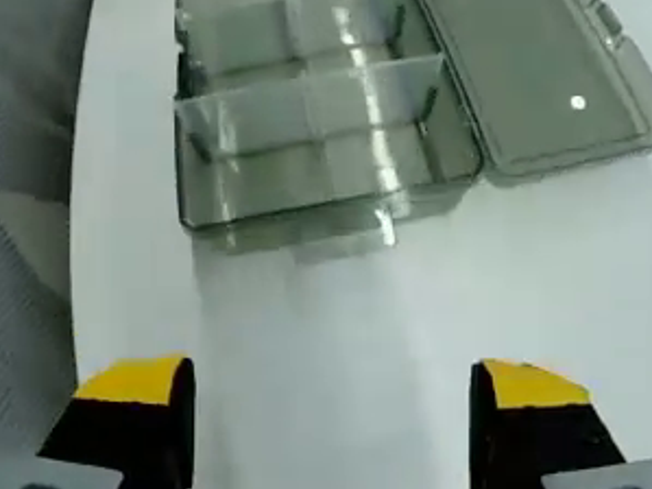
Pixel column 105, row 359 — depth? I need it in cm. 19.6 cm.
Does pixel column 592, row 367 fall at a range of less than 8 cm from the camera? Nope.
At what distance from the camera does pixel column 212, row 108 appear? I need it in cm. 17.8 cm.
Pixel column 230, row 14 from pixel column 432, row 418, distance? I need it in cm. 24.1 cm.
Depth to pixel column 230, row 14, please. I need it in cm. 24.5 cm.
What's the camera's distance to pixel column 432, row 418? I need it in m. 0.182 m.
